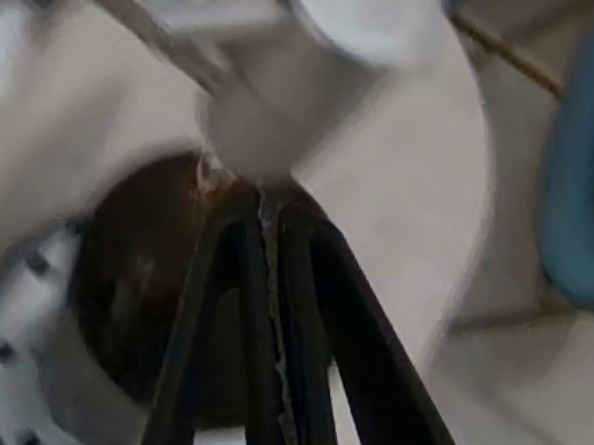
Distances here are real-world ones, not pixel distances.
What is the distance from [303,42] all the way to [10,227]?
0.747 ft

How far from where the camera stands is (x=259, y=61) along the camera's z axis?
0.463 ft

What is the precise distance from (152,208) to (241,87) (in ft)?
0.315

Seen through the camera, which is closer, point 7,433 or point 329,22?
point 329,22

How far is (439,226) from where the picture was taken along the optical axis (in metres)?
0.473

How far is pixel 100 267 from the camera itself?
0.775 ft

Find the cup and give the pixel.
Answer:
[134,286]

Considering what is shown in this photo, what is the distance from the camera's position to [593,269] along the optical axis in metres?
0.918

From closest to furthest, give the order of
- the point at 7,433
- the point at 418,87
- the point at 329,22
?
the point at 329,22
the point at 7,433
the point at 418,87

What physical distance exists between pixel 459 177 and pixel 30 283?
0.256m

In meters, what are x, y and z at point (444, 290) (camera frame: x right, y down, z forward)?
(0.072, 0.035, 0.460)

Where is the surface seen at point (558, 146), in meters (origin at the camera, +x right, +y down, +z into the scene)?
(0.282, -0.082, 1.021)

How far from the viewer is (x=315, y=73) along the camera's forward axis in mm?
135

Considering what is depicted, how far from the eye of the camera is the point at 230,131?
6.23 inches

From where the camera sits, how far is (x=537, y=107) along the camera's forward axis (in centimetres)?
147.0

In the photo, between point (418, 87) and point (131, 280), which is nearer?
point (131, 280)

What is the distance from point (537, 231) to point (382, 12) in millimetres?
899

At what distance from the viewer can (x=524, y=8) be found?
137.3cm
